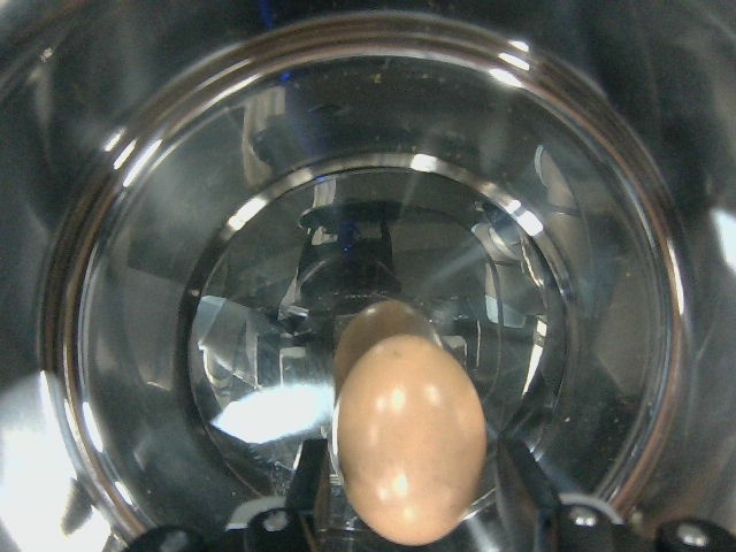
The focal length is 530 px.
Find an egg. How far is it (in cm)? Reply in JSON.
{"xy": [409, 422], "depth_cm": 13.4}
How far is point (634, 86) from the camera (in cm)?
16.5
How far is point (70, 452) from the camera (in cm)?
17.6
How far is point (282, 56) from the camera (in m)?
0.183
